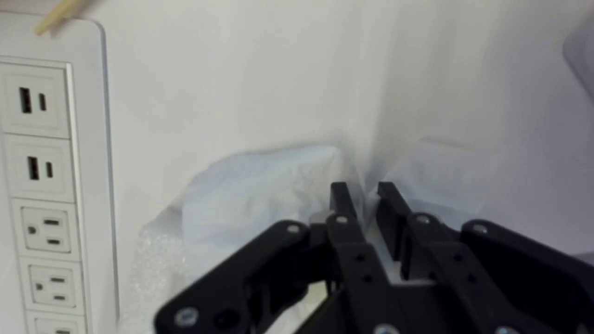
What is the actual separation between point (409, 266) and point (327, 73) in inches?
4.12

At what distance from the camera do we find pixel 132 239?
8.28 inches

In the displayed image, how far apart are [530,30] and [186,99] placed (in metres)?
0.181

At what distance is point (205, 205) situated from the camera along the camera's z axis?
0.604 ft

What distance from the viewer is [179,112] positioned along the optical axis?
189mm

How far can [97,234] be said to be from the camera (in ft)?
0.682

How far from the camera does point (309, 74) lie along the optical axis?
180 mm

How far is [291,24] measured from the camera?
0.174m

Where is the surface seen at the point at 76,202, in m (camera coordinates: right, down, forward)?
(-0.132, 0.020, 0.202)

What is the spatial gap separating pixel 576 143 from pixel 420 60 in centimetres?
9.6

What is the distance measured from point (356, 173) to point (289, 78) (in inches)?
2.48

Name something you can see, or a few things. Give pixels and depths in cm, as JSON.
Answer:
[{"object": "white table", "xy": [232, 83], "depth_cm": 18.3}, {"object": "power strip", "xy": [50, 186], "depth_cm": 19.9}, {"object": "wipe", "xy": [269, 186], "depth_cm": 18.2}]

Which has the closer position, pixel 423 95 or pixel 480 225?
pixel 480 225

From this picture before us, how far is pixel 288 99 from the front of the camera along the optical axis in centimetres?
18.4

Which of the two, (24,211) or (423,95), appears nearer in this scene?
(423,95)

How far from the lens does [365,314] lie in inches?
2.91

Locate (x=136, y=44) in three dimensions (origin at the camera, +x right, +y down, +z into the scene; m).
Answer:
(-0.086, -0.066, 0.181)

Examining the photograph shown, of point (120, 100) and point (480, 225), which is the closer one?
point (480, 225)
